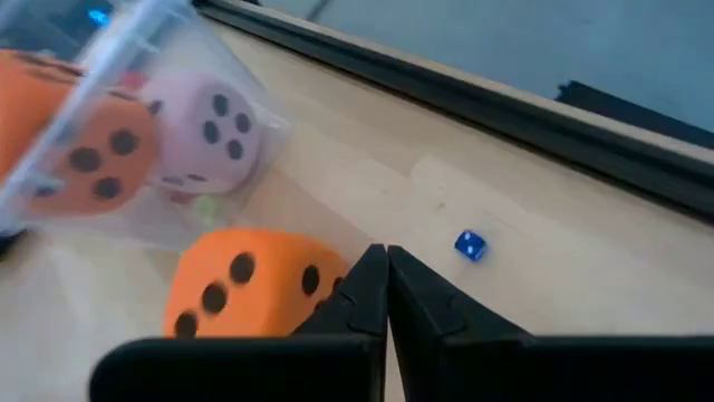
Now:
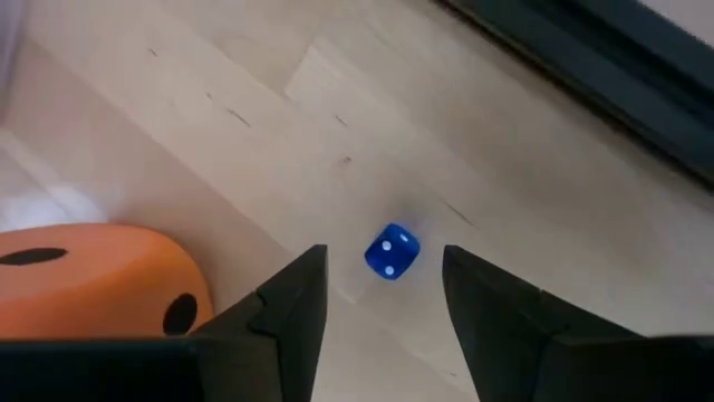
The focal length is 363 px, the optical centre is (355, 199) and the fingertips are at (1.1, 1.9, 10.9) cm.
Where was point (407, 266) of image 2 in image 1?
[481, 248]
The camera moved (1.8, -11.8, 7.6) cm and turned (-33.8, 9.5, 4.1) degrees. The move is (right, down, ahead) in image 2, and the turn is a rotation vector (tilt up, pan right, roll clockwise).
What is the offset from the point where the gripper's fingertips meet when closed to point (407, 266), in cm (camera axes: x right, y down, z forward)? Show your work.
Same point in image 1: (481, 248)
Lens distortion: small
Corrected for the turn = (481, 248) rotated by (33.8, -9.5, -4.1) degrees = (420, 16)
Disparity in y = 16 - 266 = -250 px
Pixels from centre = 16 - 199 = -183 px
Depth = (focal length * move down - pixels from centre * move ahead) / disparity = (363 * (-11.8) - (-183) * 7.6) / (-250) = (-4283.4 - (-1390.8)) / (-250) = -2892.6 / (-250) = 11.6 cm
Right of the camera = (x - centre x) * depth / focal length = (407 - 355) * 11.6 / 363 = 1.7 cm
Down from the camera = (y - centre y) * depth / focal length = (266 - 199) * 11.6 / 363 = 2.1 cm
Offset = (right, down, depth) - fingertips = (1.7, 2.1, 11.6) - (1.1, 1.9, 10.9) = (0.6, 0.2, 0.7) cm
If I closed now, would that point be between the fingertips? maybe
